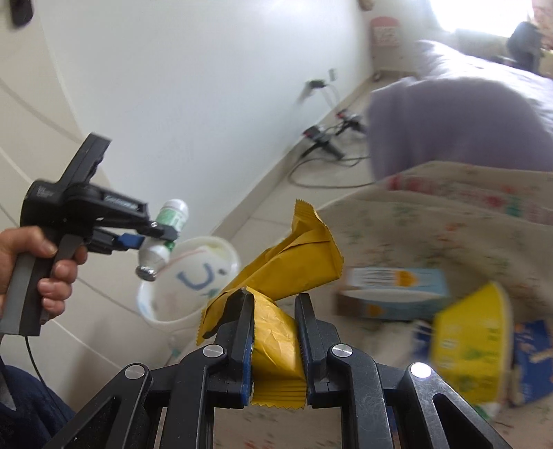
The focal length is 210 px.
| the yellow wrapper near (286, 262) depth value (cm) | 12.2 |
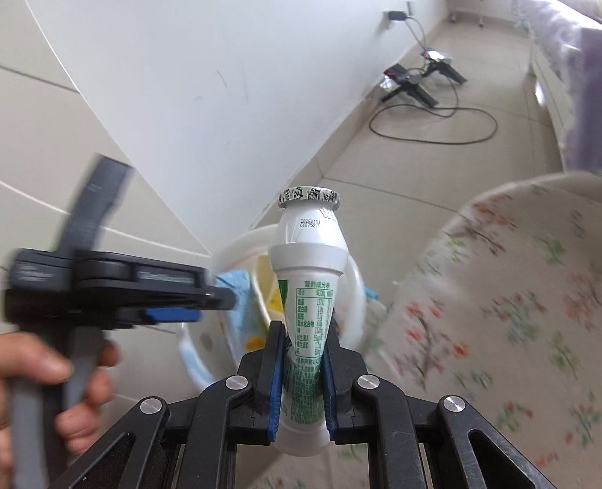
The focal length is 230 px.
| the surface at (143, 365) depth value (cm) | 29.3 |
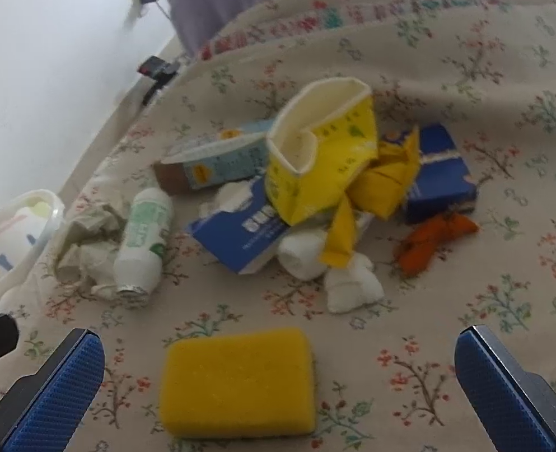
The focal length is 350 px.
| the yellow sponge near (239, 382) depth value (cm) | 20.5 |
